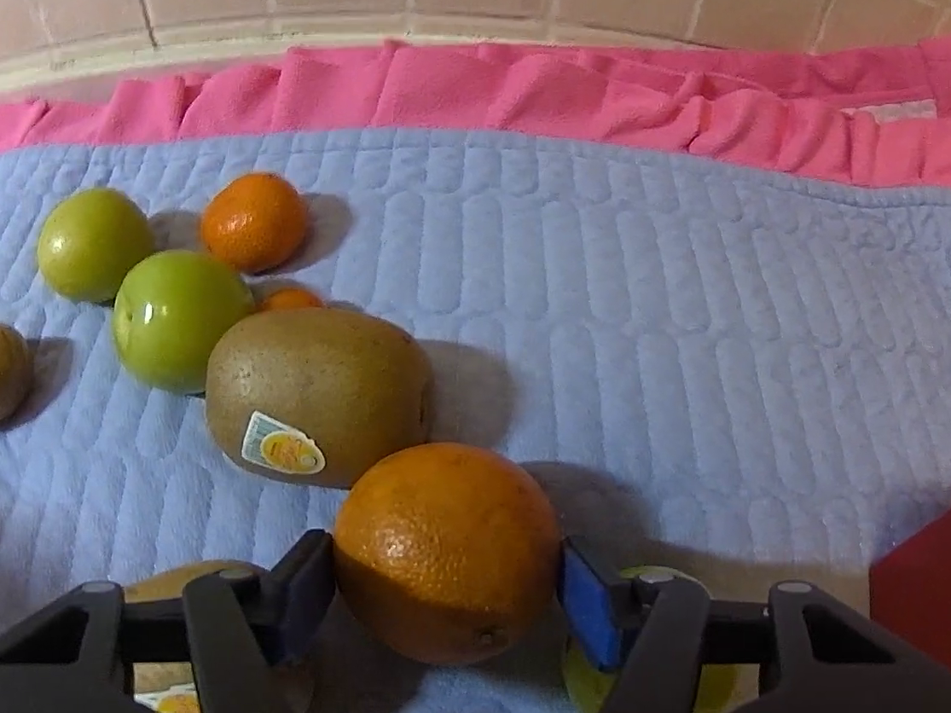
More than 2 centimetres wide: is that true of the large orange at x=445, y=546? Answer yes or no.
yes
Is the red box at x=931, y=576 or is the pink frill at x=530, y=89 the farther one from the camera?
the pink frill
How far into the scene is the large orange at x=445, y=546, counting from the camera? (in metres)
0.119 metres
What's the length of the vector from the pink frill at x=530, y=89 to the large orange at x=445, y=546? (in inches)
9.1 inches
